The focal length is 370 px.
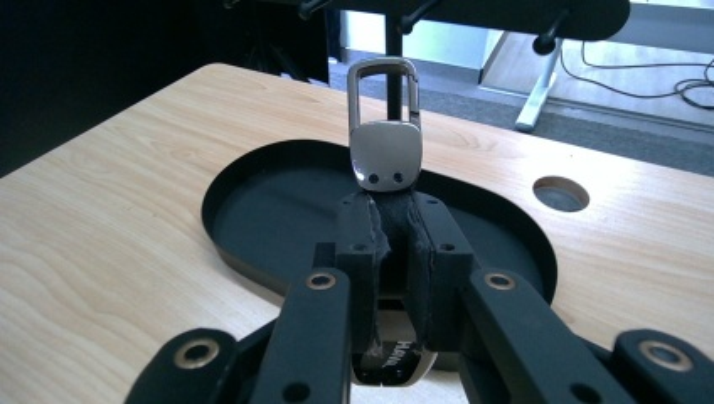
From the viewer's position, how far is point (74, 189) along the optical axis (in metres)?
0.39

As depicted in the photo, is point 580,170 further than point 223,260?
Yes

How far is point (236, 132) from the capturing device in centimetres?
45.2

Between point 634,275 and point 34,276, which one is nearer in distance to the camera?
point 634,275

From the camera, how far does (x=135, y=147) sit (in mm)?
439

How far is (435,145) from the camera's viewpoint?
1.350 ft

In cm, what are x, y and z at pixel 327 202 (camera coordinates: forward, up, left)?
(35.1, -0.1, 2.8)

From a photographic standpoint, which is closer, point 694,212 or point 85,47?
point 694,212

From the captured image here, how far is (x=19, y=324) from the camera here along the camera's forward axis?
0.28 m

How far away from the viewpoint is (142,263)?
0.31 meters

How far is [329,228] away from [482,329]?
0.887ft

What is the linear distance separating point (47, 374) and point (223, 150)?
25.6cm

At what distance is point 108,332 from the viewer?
0.27m

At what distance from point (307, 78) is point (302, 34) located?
0.18m

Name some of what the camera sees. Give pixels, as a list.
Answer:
- key clip [384, 140]

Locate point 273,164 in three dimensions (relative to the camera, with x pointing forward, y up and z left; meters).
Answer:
(0.384, 0.039, 0.087)

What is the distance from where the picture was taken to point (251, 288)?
29.0cm

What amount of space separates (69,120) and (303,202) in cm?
107.2
